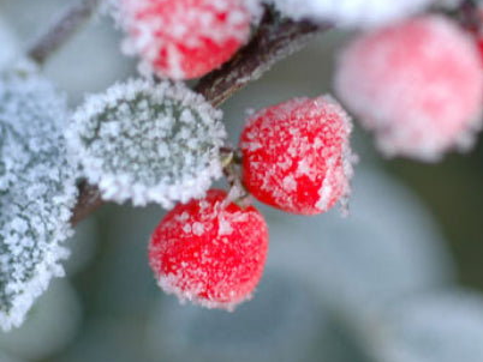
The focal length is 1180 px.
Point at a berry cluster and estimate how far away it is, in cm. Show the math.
Location: (274, 178)
Endpoints: (171, 293), (339, 106)
Size in pixels = √((339 − 171)² + (293 − 106)²) = 251 px
True size ≈ 1.5 cm
Depth = focal length × true size ÷ size in pixels = 1180 × 1.5 ÷ 251 = 7.1 cm
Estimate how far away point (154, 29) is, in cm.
6.5
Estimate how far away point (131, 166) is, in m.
0.07
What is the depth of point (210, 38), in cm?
6.5
